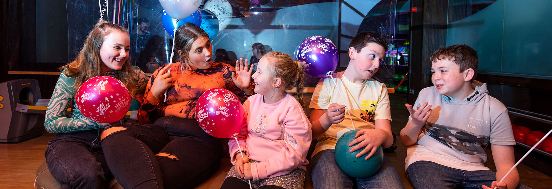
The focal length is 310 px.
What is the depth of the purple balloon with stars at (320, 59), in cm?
183.9
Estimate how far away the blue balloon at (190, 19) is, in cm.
259.2
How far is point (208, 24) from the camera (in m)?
3.271
